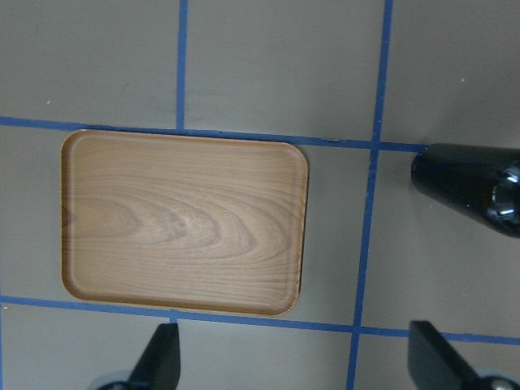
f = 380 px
The tray at 183,223 measures 31 centimeters across.
